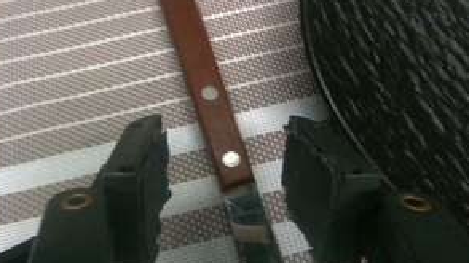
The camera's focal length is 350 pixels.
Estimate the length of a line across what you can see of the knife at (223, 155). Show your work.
Real span: about 1.3 cm
Endpoints: (210, 160), (244, 149)
Apparent span = sqrt((244 - 210)^2 + (160 - 149)^2) = 36 px
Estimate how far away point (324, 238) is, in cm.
7.8
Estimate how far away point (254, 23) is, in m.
0.157
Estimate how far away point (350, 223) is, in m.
0.075
